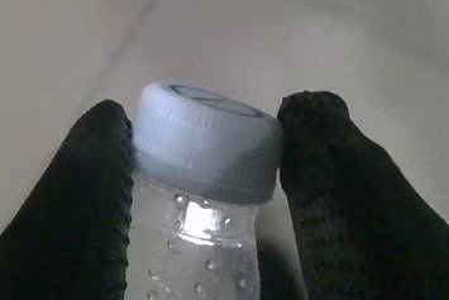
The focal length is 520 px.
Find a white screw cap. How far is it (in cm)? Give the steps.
Position in the image: (202, 143)
Edges: (134, 122), (277, 165)
Apparent size = √((277 - 134)² + (165 - 122)²) = 149 px
True size ≈ 2.8 cm
Depth = focal length · true size / apparent size = 520 · 2.8 / 149 = 9.8 cm
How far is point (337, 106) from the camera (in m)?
0.096
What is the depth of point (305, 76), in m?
0.648
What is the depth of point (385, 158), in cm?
8.1
